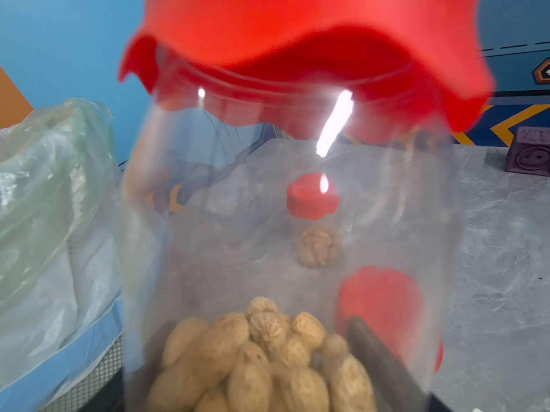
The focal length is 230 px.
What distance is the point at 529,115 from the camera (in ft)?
1.604

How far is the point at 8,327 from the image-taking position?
107mm

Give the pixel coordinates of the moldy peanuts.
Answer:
[263, 357]

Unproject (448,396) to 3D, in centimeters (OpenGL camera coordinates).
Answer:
(16.6, -17.2, -23.4)

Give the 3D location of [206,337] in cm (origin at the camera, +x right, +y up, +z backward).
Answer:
(-2.3, -4.0, -7.5)

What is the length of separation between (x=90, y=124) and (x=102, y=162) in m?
0.030

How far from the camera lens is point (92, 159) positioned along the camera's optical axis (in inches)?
5.43

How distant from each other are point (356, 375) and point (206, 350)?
44mm

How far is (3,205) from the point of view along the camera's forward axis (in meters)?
0.093

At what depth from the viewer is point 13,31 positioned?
32.1 centimetres

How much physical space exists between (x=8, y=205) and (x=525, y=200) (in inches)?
22.90

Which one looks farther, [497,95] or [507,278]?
[497,95]

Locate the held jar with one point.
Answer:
[283, 249]

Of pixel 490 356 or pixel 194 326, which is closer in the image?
pixel 194 326

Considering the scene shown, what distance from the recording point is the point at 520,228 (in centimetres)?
34.7

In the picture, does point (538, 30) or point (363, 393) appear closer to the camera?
point (363, 393)

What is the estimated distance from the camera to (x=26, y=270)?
0.106 m

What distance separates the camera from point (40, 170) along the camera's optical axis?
108 mm

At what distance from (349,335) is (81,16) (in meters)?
0.584
